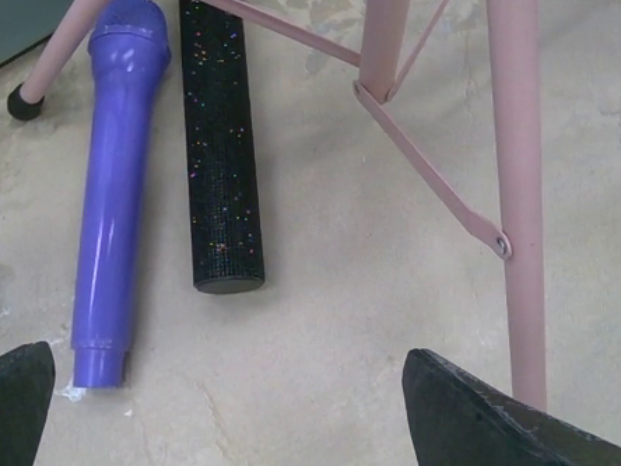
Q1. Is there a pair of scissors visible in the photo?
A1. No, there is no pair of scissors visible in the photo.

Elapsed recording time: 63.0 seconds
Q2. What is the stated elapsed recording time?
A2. 63.0 seconds

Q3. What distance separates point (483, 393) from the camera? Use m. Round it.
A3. 0.11

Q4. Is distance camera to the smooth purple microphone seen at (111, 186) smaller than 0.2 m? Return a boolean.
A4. False

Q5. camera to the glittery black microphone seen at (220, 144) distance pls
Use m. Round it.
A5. 0.33

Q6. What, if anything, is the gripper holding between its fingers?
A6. The gripper is not holding anything between its fingers.

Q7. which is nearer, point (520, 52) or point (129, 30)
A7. point (520, 52)

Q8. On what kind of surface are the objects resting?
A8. The objects are resting on a pale, worn floor that resembles concrete.

